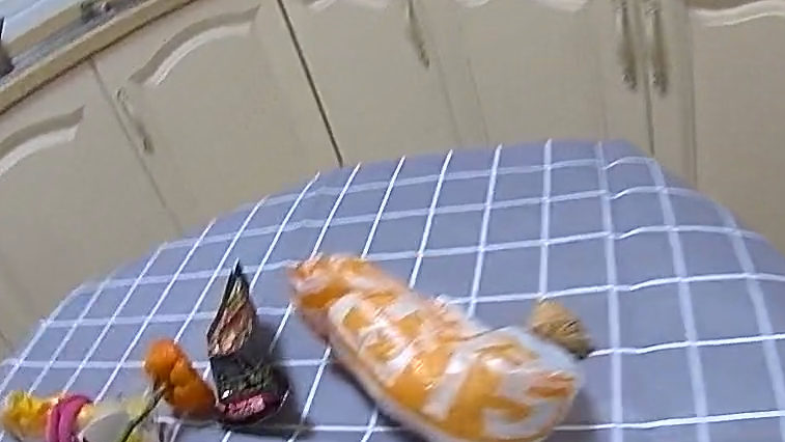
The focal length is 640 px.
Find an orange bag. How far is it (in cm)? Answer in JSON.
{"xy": [483, 394], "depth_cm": 21.3}
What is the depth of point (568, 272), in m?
0.295
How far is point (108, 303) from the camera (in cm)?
41.9
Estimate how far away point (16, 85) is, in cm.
98.1
